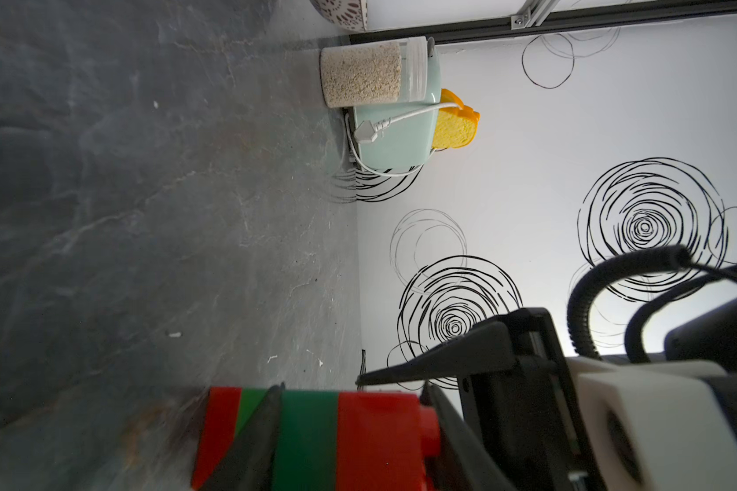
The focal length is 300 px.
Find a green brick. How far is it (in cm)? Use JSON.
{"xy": [306, 453], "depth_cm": 7.5}
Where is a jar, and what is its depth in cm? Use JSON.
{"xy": [379, 71], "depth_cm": 33.7}
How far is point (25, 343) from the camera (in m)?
0.059
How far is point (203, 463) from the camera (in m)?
0.108
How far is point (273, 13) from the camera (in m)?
0.201
